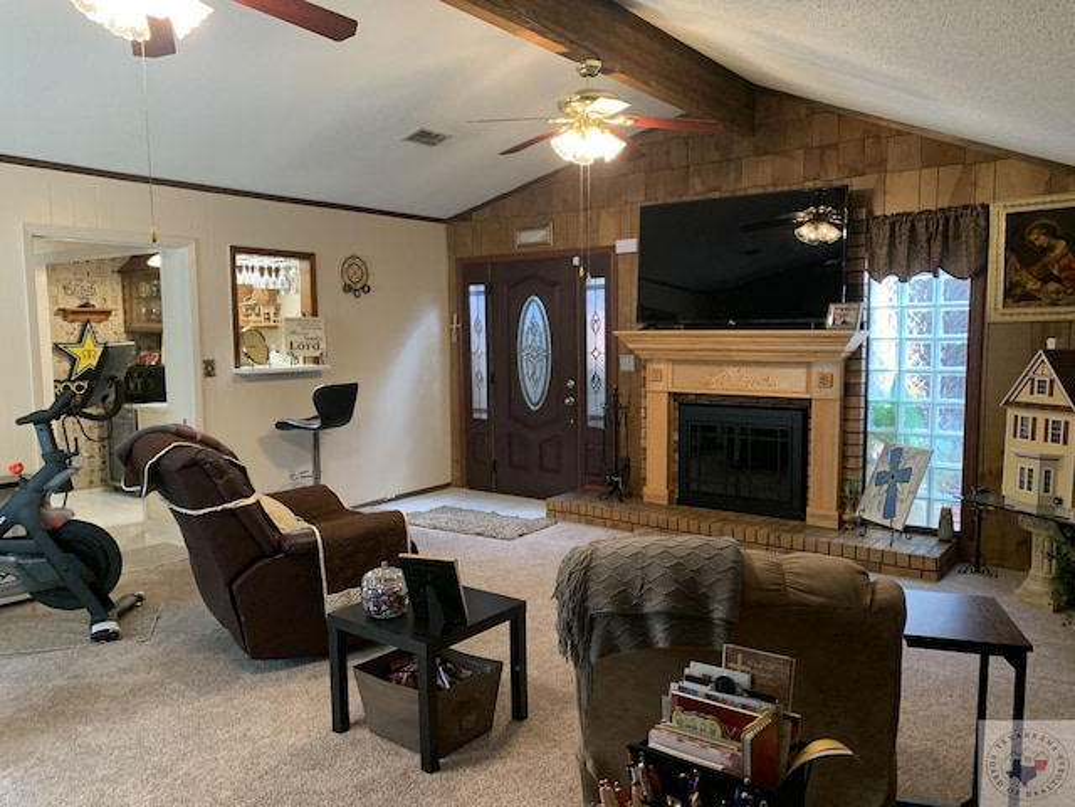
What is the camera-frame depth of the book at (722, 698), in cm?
174.4
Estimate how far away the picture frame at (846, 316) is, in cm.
493.8
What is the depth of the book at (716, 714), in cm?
171.5
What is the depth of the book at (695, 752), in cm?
171.1
